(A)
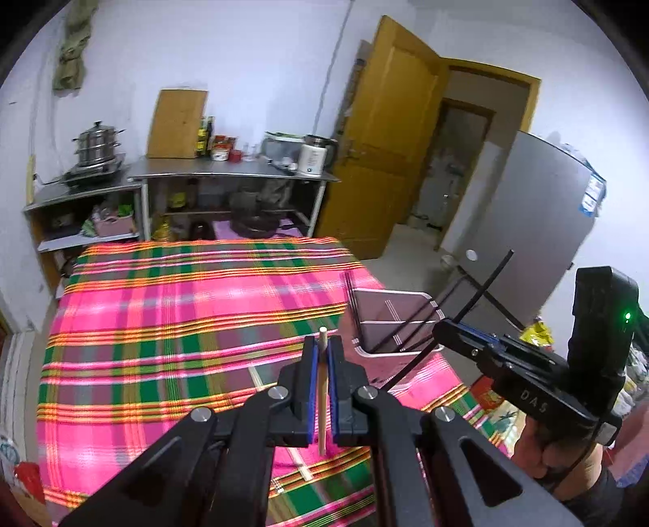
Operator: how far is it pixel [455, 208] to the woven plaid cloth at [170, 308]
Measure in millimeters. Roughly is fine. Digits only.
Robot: 3095
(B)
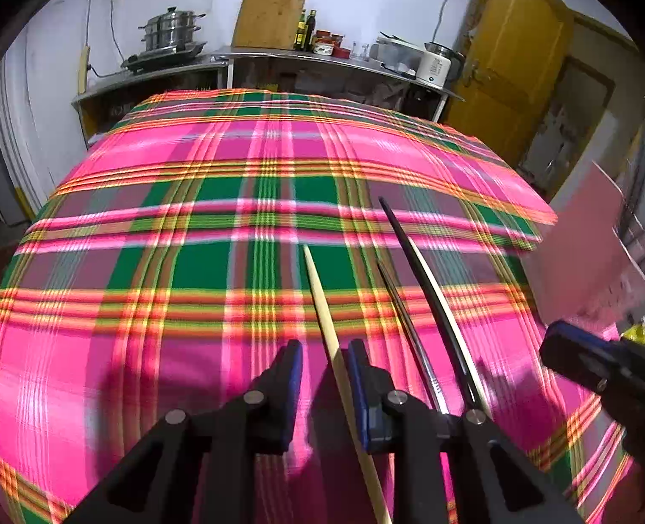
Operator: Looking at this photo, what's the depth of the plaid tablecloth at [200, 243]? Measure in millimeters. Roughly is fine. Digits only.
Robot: 154
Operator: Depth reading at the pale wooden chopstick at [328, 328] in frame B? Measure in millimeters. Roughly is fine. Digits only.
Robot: 133
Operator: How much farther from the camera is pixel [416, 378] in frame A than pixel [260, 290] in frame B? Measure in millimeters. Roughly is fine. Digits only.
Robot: 264
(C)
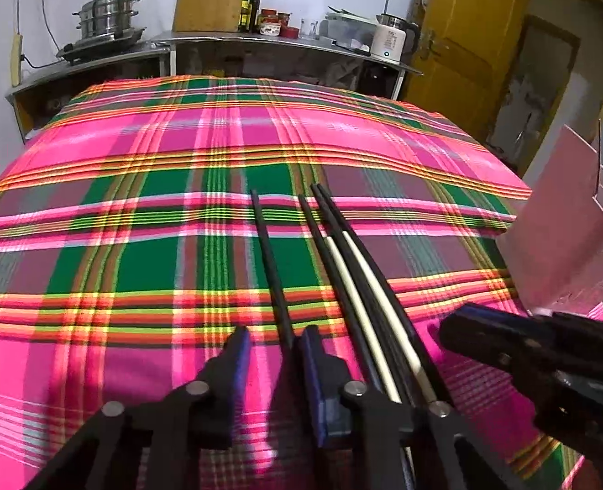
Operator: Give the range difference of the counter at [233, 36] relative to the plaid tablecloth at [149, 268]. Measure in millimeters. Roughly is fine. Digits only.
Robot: 711
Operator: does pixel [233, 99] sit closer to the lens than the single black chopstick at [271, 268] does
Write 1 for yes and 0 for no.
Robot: 0
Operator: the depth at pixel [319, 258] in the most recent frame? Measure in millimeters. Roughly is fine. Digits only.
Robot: 165
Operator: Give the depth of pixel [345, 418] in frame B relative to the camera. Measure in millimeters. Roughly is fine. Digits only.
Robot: 107
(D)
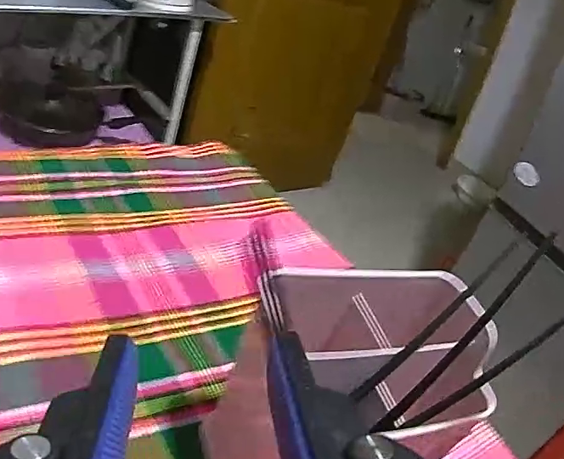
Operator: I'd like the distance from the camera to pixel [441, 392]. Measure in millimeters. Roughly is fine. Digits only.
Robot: 329
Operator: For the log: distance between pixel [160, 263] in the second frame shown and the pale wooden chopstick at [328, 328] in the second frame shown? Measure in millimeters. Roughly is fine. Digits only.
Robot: 108
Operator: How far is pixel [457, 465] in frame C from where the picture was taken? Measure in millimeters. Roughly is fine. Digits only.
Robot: 44
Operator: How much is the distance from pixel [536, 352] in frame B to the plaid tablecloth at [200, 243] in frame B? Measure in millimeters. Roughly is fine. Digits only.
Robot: 262
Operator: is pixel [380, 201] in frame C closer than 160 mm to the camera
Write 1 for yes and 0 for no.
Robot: 0
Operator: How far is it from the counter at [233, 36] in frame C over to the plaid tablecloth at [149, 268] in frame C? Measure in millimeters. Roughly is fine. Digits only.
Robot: 1100
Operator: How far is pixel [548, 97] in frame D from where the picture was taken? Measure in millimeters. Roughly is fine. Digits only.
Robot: 1012
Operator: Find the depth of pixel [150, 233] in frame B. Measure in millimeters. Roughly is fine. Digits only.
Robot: 152
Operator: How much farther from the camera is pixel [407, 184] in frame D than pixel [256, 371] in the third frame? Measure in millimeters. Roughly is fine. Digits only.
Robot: 2567
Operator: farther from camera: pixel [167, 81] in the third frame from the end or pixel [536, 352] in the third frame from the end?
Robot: pixel [167, 81] in the third frame from the end
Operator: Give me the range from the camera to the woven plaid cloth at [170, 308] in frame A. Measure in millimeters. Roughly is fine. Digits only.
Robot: 390
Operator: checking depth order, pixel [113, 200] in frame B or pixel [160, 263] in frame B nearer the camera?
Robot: pixel [160, 263] in frame B
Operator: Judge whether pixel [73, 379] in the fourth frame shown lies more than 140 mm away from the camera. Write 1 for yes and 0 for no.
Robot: 1
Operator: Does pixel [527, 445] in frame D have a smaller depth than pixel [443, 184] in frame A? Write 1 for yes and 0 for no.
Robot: 1
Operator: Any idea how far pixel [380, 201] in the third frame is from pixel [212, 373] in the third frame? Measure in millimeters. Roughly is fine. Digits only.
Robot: 180
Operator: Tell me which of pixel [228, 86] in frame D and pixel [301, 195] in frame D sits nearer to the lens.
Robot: pixel [228, 86] in frame D
